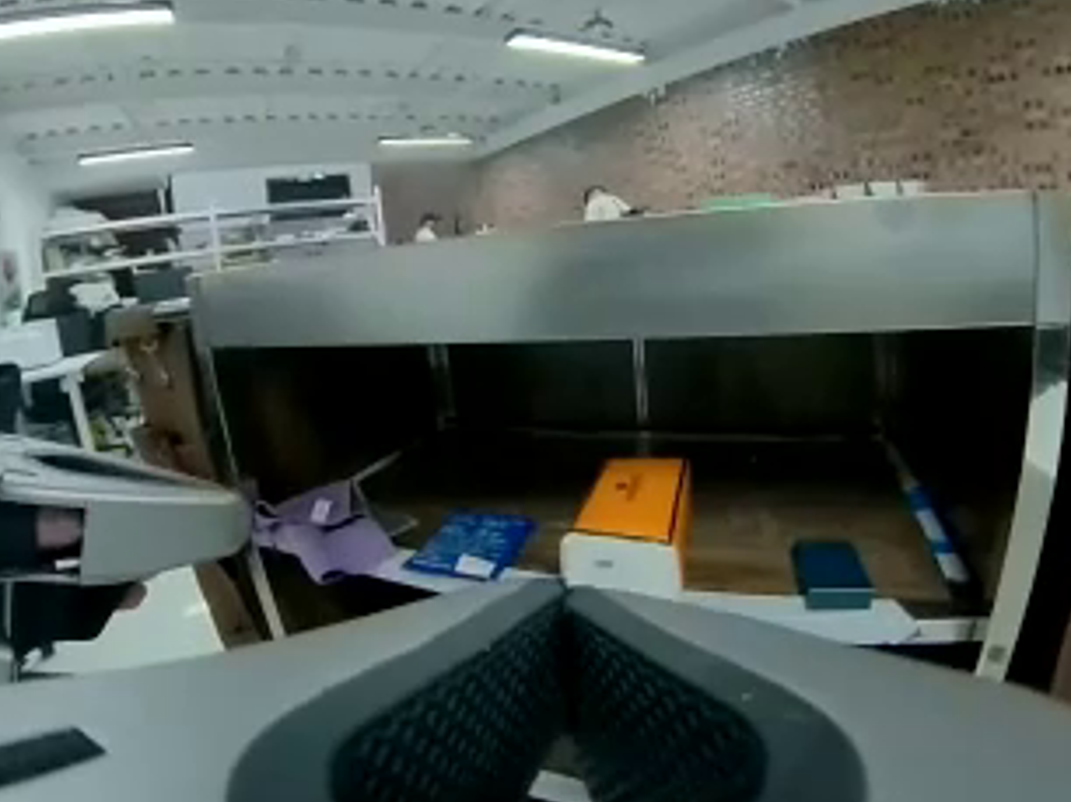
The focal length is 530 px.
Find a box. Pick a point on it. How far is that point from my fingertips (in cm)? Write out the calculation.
Where the fingertips would meet: at (546, 577), depth ≈ 10.7 cm
Box: at (631, 530), depth ≈ 38.7 cm
Ahead = object depth - fingertip depth = 38.7 - 10.7 = 28.0 cm
Right of the fingertips ≈ 4.7 cm
Down from the fingertips ≈ 10.1 cm
Distance = √(ahead² + right² + down²) = √(28.0² + 4.7² + 10.1²) = 30.1 cm
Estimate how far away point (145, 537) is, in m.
0.13
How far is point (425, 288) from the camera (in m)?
0.37
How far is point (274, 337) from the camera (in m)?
0.44
